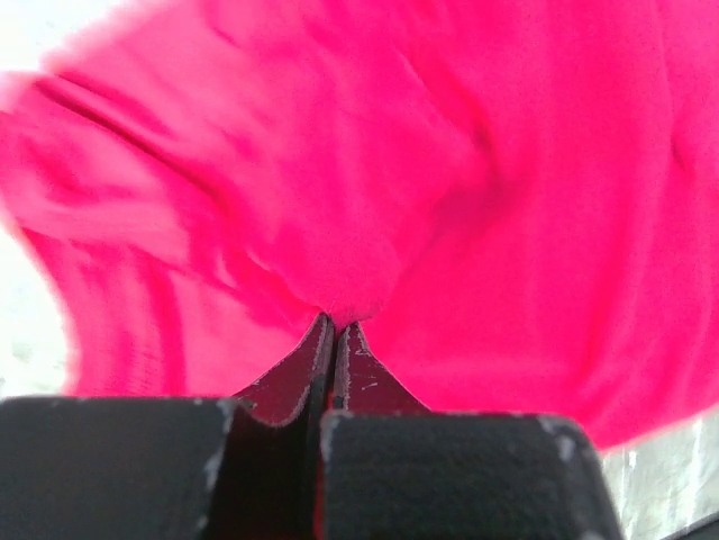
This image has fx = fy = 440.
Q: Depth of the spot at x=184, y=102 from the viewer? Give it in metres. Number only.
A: 0.212
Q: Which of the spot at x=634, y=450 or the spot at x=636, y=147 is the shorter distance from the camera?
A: spot at x=636, y=147
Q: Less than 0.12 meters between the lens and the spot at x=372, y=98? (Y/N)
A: N
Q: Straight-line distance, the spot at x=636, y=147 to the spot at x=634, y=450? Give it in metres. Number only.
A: 0.193
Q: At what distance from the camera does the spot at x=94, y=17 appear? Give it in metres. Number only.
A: 0.209
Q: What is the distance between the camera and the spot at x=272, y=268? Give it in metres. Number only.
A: 0.230
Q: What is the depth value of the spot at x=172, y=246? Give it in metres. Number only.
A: 0.222
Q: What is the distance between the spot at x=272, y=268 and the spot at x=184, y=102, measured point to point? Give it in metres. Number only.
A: 0.091
